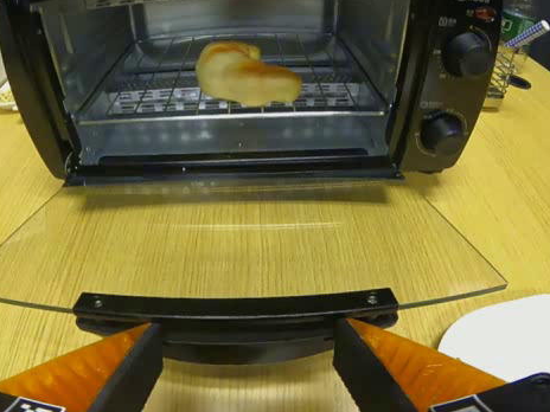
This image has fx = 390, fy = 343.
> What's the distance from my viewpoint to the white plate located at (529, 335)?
That's 18.5 centimetres.
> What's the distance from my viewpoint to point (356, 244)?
That's 25.6 centimetres.
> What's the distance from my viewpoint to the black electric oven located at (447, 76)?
That's 21.2 centimetres.
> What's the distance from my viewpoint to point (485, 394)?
That's 7.7 centimetres.
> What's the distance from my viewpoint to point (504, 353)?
That's 17.9 centimetres.
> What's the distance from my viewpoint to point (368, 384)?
That's 10.9 centimetres.
